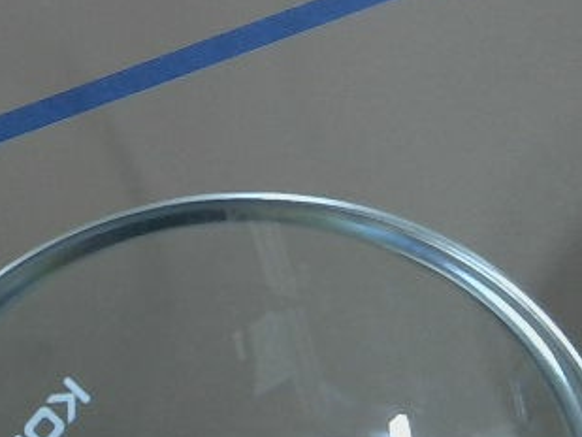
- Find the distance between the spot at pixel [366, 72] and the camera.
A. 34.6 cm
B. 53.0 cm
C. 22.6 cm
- A
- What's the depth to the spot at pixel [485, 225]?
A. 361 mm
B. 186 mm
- A
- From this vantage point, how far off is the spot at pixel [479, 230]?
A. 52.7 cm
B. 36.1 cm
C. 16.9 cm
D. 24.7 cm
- B
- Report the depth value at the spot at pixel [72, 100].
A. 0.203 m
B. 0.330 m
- B
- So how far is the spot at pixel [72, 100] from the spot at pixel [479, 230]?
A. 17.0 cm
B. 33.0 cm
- A
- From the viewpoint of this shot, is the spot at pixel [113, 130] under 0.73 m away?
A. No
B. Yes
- B
